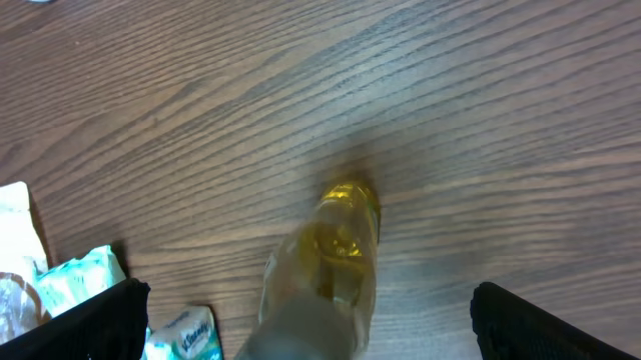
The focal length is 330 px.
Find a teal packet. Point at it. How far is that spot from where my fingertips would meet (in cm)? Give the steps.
Where the fingertips would meet: at (316, 297), depth ≈ 9.5 cm
Teal packet: at (185, 340), depth ≈ 23.6 cm
Forward = object depth − fingertip depth = 23.6 − 9.5 = 14.1 cm
Right of the fingertips ≈ -9.6 cm
Down from the fingertips ≈ 8.4 cm
Total distance = √(forward² + right² + down²) = √(14.1² + (-9.6)² + 8.4²) = 19.0 cm
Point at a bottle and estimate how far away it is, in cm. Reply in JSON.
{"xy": [318, 291], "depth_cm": 9.7}
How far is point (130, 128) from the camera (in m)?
0.264
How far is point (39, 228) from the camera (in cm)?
29.5
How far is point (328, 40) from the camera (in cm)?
22.5
